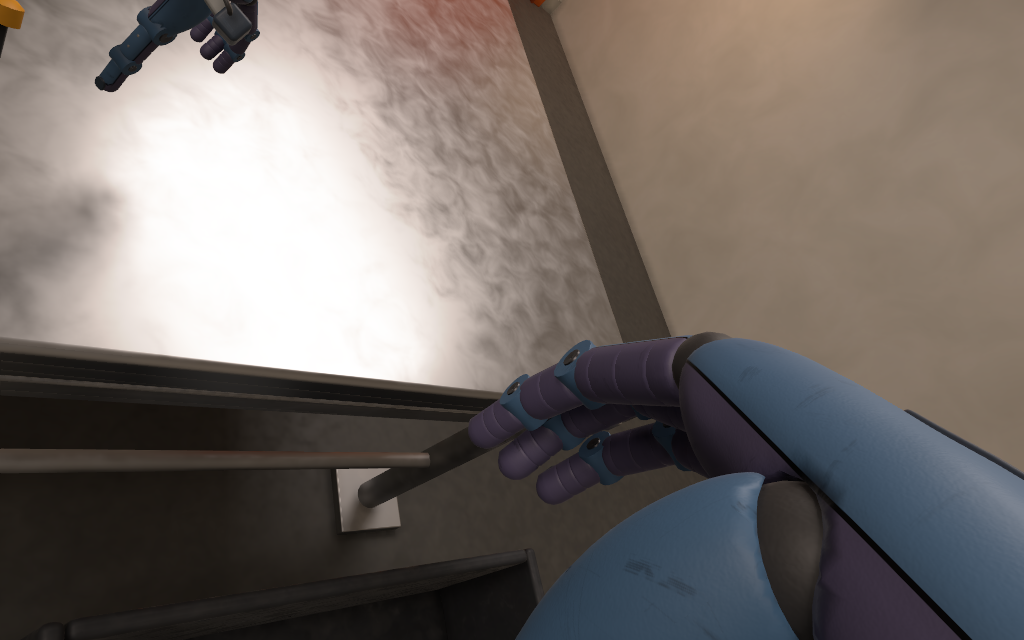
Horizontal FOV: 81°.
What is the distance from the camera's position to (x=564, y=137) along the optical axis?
3.74 meters

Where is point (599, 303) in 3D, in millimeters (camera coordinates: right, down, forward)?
(175, -33, 1203)

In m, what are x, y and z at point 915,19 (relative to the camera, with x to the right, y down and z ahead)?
(1.922, -1.432, 2.861)

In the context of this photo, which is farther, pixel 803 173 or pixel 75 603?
pixel 803 173

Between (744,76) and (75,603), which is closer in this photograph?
(75,603)

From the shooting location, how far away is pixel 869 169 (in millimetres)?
2894

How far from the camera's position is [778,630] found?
0.07m

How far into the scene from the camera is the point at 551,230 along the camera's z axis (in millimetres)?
1202

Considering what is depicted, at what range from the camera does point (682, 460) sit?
0.19 m

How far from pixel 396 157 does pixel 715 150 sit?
2971 millimetres

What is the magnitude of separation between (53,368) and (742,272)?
3206 mm

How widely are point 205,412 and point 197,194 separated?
0.92 metres

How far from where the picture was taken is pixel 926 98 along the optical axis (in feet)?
9.10

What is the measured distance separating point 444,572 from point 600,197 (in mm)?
2867

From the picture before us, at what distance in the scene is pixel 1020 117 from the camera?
8.264ft

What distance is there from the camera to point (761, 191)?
3253 millimetres

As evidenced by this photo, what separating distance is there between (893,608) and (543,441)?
15.9 cm

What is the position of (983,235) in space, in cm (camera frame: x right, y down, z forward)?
(199.5, -35.8, 254.1)

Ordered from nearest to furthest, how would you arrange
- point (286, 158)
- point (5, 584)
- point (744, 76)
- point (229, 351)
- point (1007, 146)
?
point (229, 351), point (286, 158), point (5, 584), point (1007, 146), point (744, 76)

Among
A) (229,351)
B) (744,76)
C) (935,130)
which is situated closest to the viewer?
(229,351)

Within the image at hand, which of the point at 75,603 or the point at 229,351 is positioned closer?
the point at 229,351

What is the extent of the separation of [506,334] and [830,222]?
2.63 m

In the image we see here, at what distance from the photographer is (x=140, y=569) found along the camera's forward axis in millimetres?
1185
